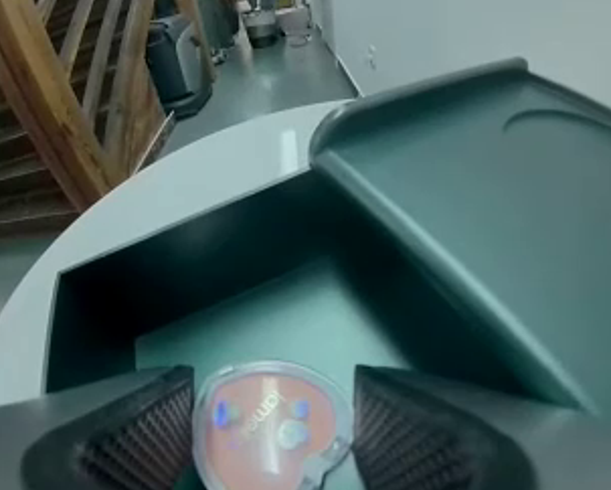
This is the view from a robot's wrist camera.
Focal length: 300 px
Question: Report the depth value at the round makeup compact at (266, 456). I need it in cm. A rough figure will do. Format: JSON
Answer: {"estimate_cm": 9}

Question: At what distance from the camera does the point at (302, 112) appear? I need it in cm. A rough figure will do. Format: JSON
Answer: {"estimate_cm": 28}

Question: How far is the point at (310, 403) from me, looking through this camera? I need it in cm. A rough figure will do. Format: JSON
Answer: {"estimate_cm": 10}

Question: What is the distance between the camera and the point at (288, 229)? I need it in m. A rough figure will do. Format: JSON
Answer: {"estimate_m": 0.13}

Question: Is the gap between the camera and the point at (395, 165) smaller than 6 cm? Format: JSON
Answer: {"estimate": false}

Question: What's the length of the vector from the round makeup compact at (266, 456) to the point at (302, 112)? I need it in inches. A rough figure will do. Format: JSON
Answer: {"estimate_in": 11}

